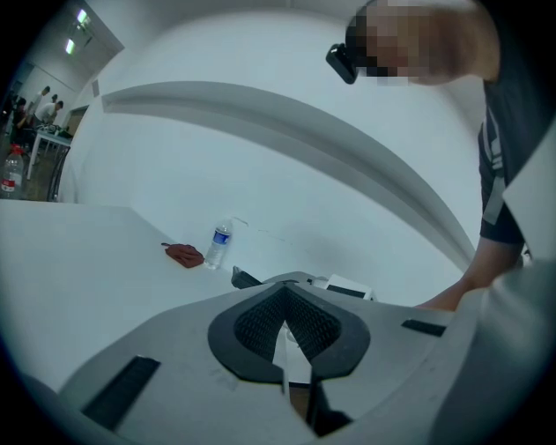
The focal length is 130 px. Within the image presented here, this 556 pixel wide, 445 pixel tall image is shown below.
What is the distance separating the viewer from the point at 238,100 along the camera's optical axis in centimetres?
42.5

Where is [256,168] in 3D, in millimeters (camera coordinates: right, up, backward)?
(-85, 216, -508)

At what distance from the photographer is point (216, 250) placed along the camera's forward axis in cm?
48.2

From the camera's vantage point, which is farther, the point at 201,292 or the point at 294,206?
the point at 294,206

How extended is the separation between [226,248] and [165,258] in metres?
0.24

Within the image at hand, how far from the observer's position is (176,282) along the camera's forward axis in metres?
0.34

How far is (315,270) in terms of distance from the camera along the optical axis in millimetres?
488

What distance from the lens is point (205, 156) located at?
51.4 cm

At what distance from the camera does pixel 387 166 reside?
41.2 cm

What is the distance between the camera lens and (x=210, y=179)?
1.691ft

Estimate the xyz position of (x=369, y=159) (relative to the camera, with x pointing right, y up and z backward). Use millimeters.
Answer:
(362, 251, -434)

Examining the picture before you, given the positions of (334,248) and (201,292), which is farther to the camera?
(334,248)

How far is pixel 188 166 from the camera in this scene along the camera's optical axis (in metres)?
0.51

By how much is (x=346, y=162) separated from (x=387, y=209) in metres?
0.27

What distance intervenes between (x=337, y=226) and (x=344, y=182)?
6.97 inches

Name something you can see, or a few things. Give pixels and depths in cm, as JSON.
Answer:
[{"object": "pouch", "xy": [183, 255], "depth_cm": 44.0}, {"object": "bottle", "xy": [218, 245], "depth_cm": 48.1}]

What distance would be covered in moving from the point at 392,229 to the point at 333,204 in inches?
11.97
